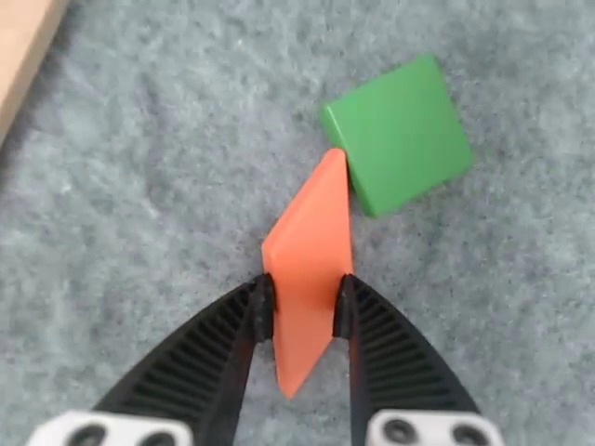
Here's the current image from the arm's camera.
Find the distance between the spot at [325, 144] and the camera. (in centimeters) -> around 12.4 centimeters
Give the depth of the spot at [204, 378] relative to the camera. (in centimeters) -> around 8.6 centimeters
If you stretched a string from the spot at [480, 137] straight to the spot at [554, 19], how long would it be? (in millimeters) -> around 44 millimeters
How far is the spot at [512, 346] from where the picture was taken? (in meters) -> around 0.145 meters
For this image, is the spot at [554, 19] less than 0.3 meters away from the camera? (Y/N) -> Y
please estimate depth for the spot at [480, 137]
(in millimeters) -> around 135 millimeters
